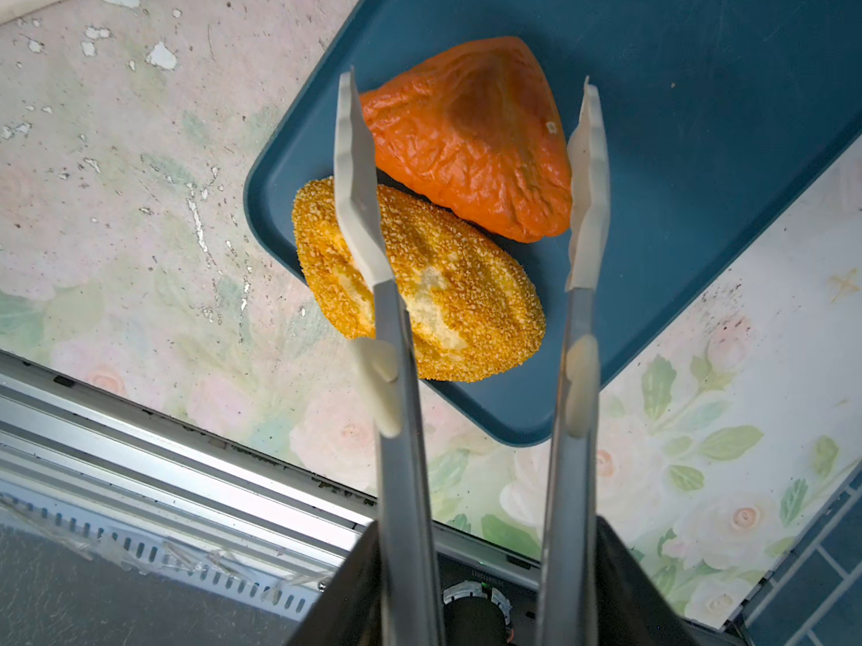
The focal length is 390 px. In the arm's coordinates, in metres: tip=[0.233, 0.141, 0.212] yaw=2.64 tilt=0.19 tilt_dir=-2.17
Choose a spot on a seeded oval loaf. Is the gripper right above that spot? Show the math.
Seeded oval loaf: at (457, 311)
Spot straight below the gripper: (472, 336)
Offset right in the image ≈ -0.009 m
Offset up in the image ≈ 0.014 m
Image right, in the arm's axes = (cos(yaw), sin(yaw)) = (cos(2.64), sin(2.64)) = (-0.877, 0.481)
Image up, in the arm's axes = (-sin(yaw), cos(yaw)) = (-0.481, -0.877)
Move = offset right × image right + offset up × image up = -0.009 × (-0.877, 0.481) + 0.014 × (-0.481, -0.877) = (0.001, -0.017) m
Goal = tip + move = (0.233, 0.141) + (0.001, -0.017) = (0.234, 0.124) m
Length of the move = √(0.001² + (-0.017)²) = 0.017 m
Lined up (within 0.02 m)? 0.017 < 0.02, so yes
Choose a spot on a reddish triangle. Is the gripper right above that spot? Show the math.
Reddish triangle: at (476, 130)
Spot straight below the gripper: (472, 336)
Offset right in the image ≈ 0.002 m
Offset up in the image ≈ 0.104 m
Image right, in the arm's axes = (cos(yaw), sin(yaw)) = (cos(2.64), sin(2.64)) = (-0.877, 0.481)
Image up, in the arm's axes = (-sin(yaw), cos(yaw)) = (-0.481, -0.877)
Move = offset right × image right + offset up × image up = 0.002 × (-0.877, 0.481) + 0.104 × (-0.481, -0.877) = (-0.052, -0.090) m
Goal = tip + move = (0.233, 0.141) + (-0.052, -0.090) = (0.181, 0.051) m
Length of the move = √((-0.052)² + (-0.090)²) = 0.104 m
Lined up (within 0.02 m)? 0.104 ≥ 0.02, so no
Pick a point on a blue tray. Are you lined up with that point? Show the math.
Blue tray: at (729, 100)
Spot straight below the gripper: (472, 336)
Offset right in the image ≈ 0.160 m
Offset up in the image ≈ 0.128 m
Image right, in the arm's axes = (cos(yaw), sin(yaw)) = (cos(2.64), sin(2.64)) = (-0.877, 0.481)
Image up, in the arm's axes = (-sin(yaw), cos(yaw)) = (-0.481, -0.877)
Move = offset right × image right + offset up × image up = 0.160 × (-0.877, 0.481) + 0.128 × (-0.481, -0.877) = (-0.202, -0.035) m
Goal = tip + move = (0.233, 0.141) + (-0.202, -0.035) = (0.031, 0.106) m
Length of the move = √((-0.202)² + (-0.035)²) = 0.205 m
Lined up (within 0.02 m)? 0.205 ≥ 0.02, so no
